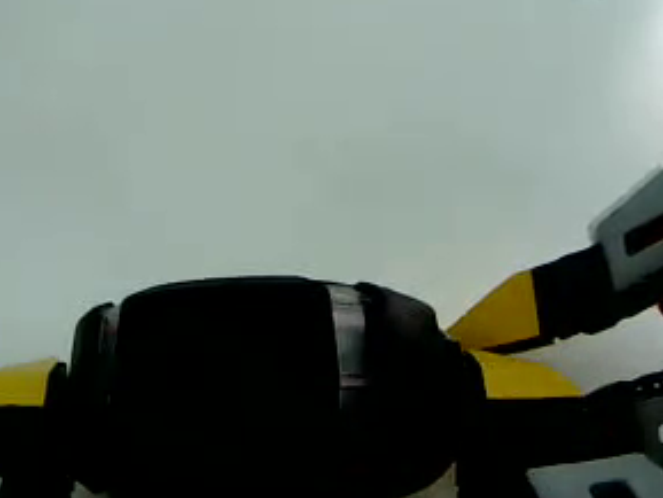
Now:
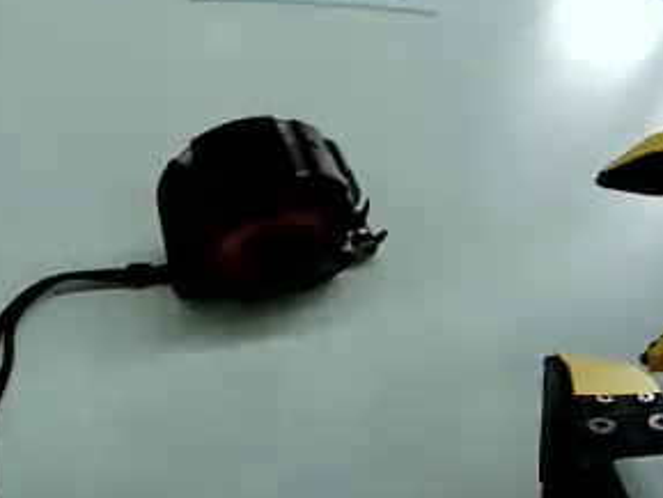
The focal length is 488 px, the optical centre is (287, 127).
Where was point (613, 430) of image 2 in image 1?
on the gripper
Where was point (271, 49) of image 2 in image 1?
[373, 13]
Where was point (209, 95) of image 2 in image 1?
[259, 81]
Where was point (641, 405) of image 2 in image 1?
on the gripper
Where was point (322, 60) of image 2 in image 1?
[444, 42]
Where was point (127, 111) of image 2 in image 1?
[122, 96]
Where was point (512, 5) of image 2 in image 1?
out of view
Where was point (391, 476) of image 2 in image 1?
out of view
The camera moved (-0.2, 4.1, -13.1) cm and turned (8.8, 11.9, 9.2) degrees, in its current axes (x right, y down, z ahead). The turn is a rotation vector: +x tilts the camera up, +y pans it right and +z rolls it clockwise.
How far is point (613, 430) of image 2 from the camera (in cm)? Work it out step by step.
In image 1: it moves with the camera, so can't triangulate
Estimated depth ~ 6.2 cm
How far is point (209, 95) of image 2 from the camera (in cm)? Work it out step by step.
In image 1: (259, 81)
Lens distortion: small
Without the rotation = (259, 81) rotated by (-8.8, -11.9, -9.2) degrees = (154, 169)
Parallax in y = 169 - 95 = 74 px
Pixels from centre = 169 - 127 = 42 px
Depth = (focal length * move down - pixels from centre * move ahead) / parallax = (488 * 4.1 - 42 * (-13.1)) / 74 = (2000.8 - (-550.2)) / 74 = 2551 / 74 = 34.5 cm
